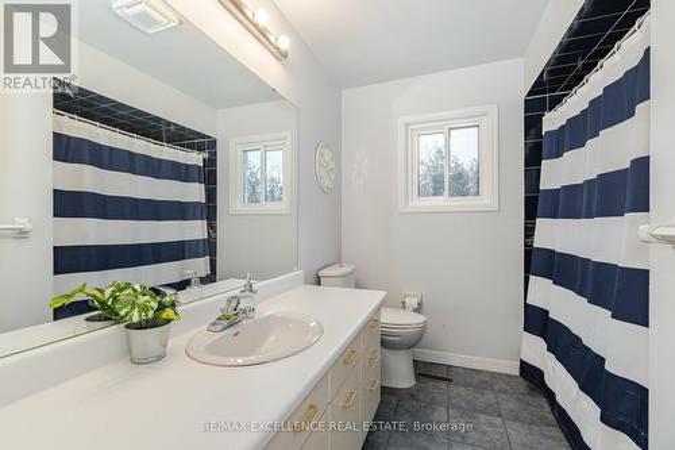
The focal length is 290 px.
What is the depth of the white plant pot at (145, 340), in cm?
85.9
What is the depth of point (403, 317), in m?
2.066
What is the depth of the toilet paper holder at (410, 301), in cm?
237.9
